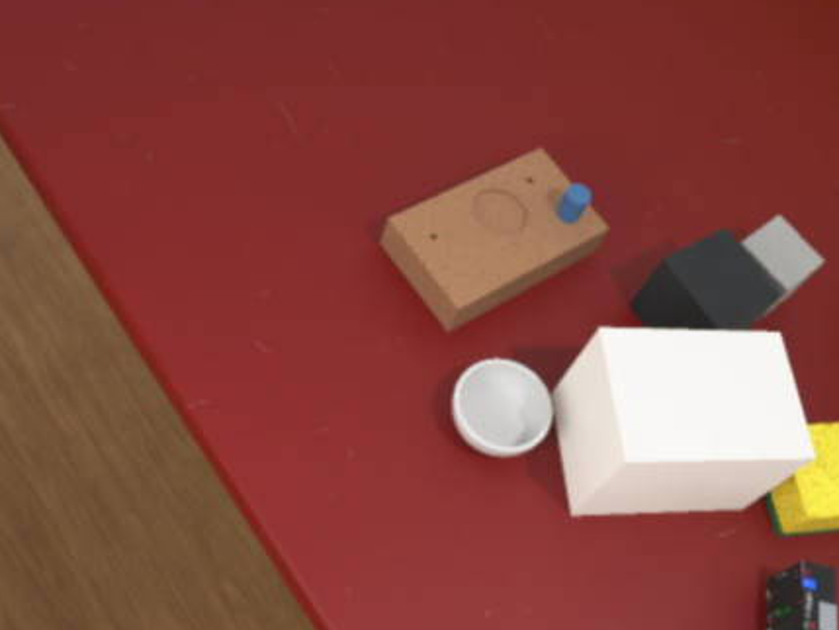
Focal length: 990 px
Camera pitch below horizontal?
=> 57°
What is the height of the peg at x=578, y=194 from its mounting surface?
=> 0.020 meters
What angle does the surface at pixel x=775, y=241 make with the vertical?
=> 90°
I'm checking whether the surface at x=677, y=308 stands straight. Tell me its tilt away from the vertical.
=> 0°
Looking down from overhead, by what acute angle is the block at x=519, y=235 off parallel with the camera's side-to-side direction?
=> 36°
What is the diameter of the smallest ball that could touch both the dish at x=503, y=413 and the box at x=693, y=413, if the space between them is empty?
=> 0.010 meters
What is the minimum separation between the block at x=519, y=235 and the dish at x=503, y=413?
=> 0.033 meters
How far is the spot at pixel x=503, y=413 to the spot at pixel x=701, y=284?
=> 0.140 meters
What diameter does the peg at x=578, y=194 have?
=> 0.016 meters
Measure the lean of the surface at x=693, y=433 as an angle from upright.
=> 90°
